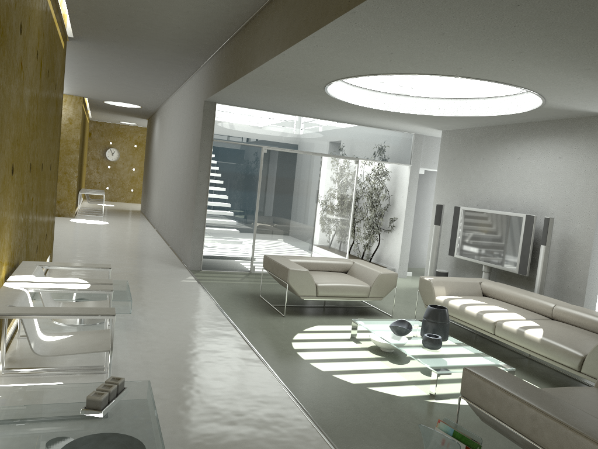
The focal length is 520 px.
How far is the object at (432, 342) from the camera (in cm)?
470.7
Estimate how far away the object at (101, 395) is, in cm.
274.7
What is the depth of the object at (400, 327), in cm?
503.0
